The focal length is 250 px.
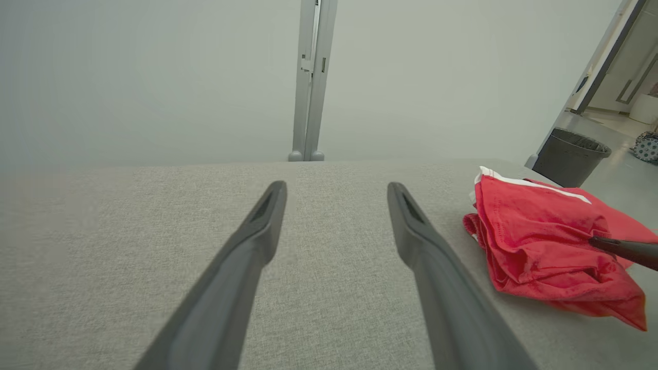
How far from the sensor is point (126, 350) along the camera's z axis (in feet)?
0.546

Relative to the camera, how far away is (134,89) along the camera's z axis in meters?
0.556

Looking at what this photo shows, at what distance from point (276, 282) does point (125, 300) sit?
121mm

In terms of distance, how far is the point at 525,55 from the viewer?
0.772m

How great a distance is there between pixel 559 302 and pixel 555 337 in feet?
0.117

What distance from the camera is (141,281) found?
21.0 centimetres

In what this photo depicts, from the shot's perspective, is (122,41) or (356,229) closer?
(356,229)

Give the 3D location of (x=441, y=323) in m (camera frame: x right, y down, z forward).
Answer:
(0.028, 0.037, 0.061)

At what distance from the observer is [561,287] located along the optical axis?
0.225 m

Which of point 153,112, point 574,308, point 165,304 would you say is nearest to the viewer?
point 165,304

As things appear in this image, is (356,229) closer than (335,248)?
No

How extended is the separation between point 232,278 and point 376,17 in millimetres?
698

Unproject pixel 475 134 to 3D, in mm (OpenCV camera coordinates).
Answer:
(530, -150, 893)

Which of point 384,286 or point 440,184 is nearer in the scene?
point 384,286

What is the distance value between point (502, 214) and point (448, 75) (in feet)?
1.958

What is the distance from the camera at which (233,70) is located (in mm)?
588

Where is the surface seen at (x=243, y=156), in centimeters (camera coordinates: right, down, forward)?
(-24.2, -5.4, 71.4)

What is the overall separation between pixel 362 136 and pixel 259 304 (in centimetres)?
63.7

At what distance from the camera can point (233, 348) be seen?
60 mm

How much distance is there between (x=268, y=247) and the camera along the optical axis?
0.082 m

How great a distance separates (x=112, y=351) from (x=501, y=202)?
0.384 meters

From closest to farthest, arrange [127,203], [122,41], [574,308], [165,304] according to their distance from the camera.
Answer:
[165,304], [574,308], [127,203], [122,41]

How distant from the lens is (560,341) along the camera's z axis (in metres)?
0.217
